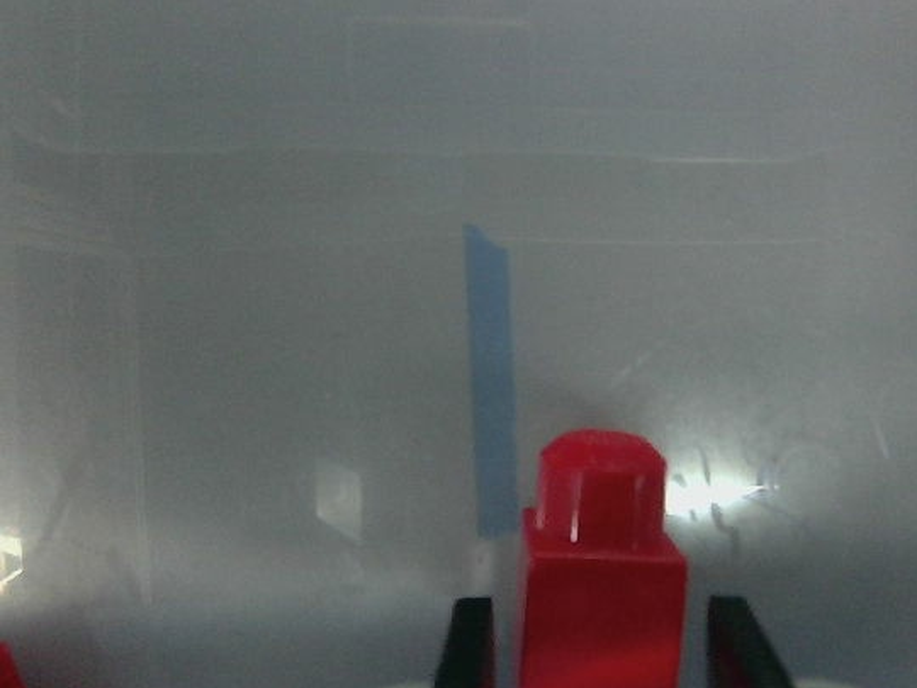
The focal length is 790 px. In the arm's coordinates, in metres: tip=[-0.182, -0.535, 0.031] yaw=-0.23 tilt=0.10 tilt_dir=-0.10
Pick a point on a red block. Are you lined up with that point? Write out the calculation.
Red block: at (605, 571)
Spot straight below the gripper: (608, 635)
Error right in the image ≈ -0.002 m
Error up in the image ≈ 0.016 m
Image right, in the arm's axes = (cos(yaw), sin(yaw)) = (cos(-0.23), sin(-0.23)) = (0.974, -0.228)
Image up, in the arm's axes = (-sin(yaw), cos(yaw)) = (0.228, 0.974)
Move = error right × image right + error up × image up = -0.002 × (0.974, -0.228) + 0.016 × (0.228, 0.974) = (0.002, 0.016) m
New position = tip + move = (-0.182, -0.535) + (0.002, 0.016) = (-0.180, -0.519) m
Length of the move = √(0.002² + 0.016²) = 0.016 m
Lined up (within 0.02 m)? 0.016 < 0.02, so yes
